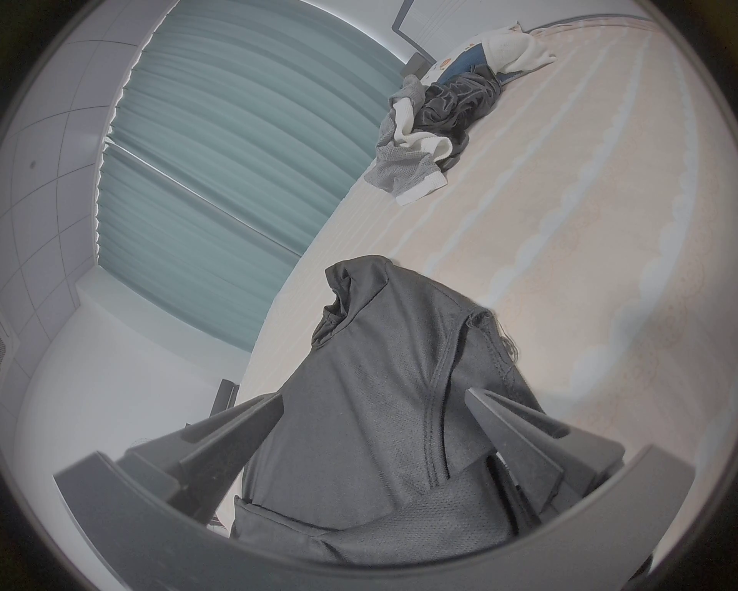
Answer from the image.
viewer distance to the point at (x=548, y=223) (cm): 11
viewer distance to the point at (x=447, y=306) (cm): 15
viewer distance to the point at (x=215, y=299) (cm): 187
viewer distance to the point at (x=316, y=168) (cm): 132
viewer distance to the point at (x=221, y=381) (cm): 196
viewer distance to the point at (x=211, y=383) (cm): 189
